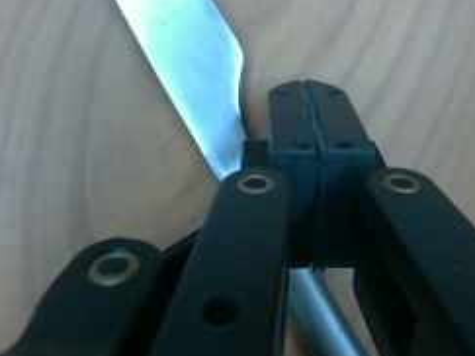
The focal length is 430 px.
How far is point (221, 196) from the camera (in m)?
0.072
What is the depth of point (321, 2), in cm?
11.4
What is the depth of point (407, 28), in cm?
11.7
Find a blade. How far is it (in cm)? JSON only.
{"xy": [176, 22], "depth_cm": 10.8}
